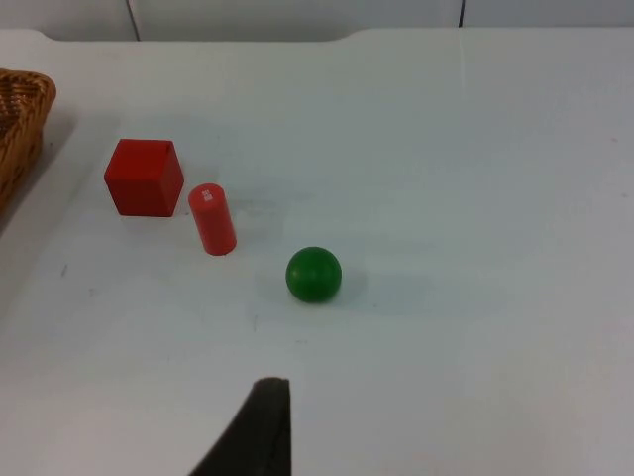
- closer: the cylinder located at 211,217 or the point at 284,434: point at 284,434
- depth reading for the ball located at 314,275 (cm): 45.4
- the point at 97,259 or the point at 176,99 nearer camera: point at 97,259
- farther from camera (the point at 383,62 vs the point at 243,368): point at 383,62
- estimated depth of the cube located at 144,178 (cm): 50.8
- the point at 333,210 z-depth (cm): 54.2
